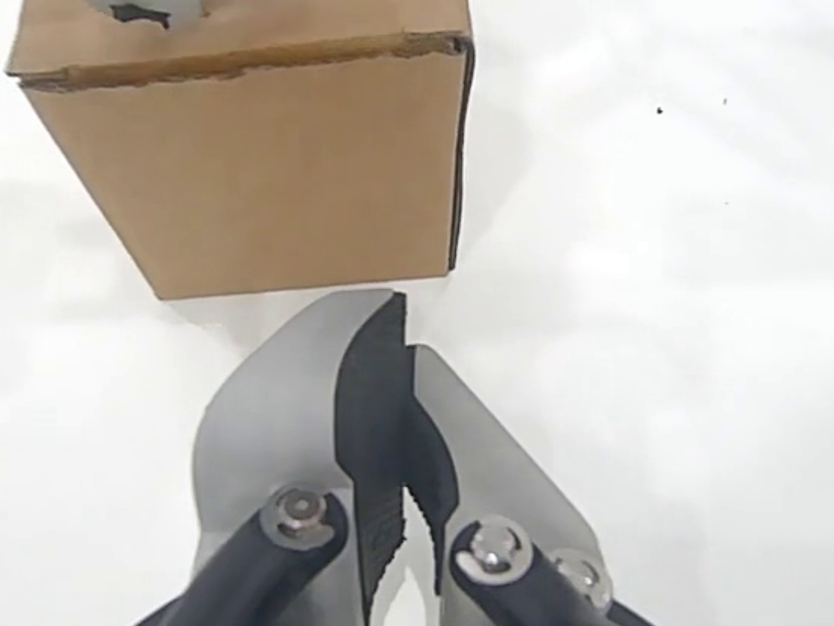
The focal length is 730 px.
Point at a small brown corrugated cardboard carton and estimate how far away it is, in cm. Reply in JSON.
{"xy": [275, 142], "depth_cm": 14.7}
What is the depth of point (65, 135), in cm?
13.8
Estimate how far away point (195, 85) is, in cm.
13.1
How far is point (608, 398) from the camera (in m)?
0.184
